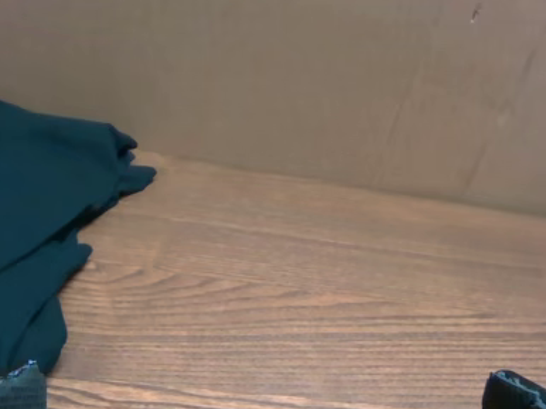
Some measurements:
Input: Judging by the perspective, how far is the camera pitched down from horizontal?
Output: 27°
